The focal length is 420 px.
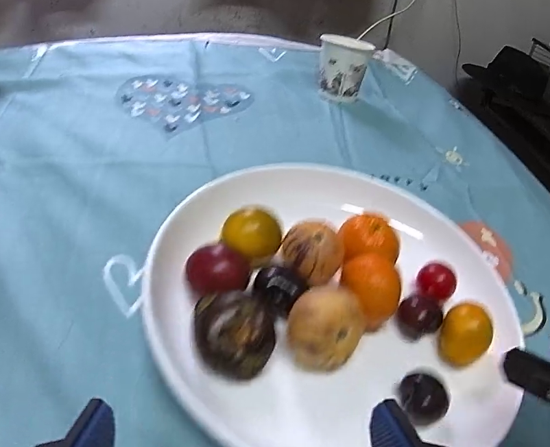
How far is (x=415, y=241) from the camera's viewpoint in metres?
0.334

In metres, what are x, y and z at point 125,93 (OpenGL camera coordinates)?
(-0.176, 0.163, -0.474)

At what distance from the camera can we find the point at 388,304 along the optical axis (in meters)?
0.245

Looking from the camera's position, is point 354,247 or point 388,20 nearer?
point 354,247

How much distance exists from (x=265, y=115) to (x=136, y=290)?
0.288 metres

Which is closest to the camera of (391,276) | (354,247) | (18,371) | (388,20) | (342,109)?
(18,371)

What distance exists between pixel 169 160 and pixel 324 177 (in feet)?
0.467

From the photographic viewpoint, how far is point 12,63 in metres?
0.515

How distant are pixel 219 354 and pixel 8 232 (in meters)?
0.199

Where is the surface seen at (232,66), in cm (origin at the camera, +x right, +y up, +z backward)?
(-5.7, 22.6, -57.3)

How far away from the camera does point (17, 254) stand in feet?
0.865

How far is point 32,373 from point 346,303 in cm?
18.4

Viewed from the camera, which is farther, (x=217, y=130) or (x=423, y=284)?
(x=217, y=130)

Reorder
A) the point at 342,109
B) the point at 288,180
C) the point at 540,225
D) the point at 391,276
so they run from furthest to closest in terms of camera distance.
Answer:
the point at 342,109, the point at 540,225, the point at 288,180, the point at 391,276

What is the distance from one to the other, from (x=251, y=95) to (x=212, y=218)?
269 millimetres

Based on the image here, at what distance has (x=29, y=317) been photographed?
0.227m

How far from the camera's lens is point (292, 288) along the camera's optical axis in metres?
0.248

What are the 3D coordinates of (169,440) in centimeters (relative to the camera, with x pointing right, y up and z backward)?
(-5.4, -11.1, -19.1)

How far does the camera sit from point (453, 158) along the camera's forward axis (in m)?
0.481

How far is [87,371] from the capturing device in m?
0.210

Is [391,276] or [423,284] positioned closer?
[391,276]

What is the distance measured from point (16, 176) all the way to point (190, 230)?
18.9 centimetres

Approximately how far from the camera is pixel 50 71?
0.499m
